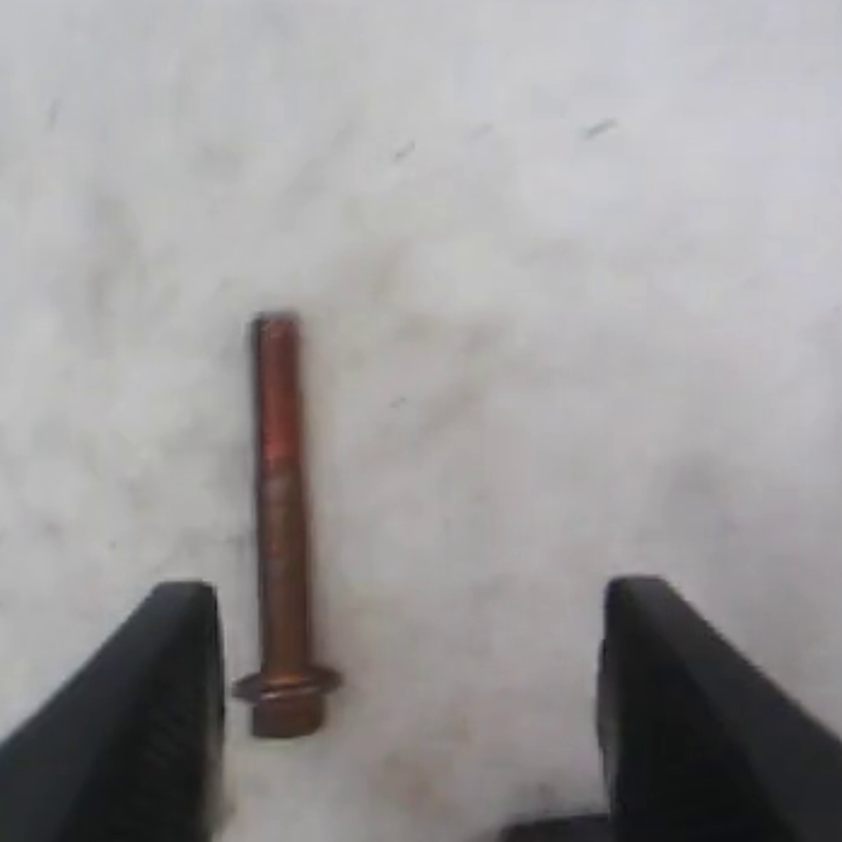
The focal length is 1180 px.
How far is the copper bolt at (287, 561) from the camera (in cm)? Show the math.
True size ≈ 6.5 cm
Edge pixels: (287, 314), (287, 737)
Size in the image = 737 - 314 = 423 px
Distance from the camera = focal length * true size / size in the image = 1180 * 6.5 / 423 = 18.1 cm
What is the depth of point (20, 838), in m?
0.07
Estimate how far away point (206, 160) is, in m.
0.18
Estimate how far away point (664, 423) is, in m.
0.19
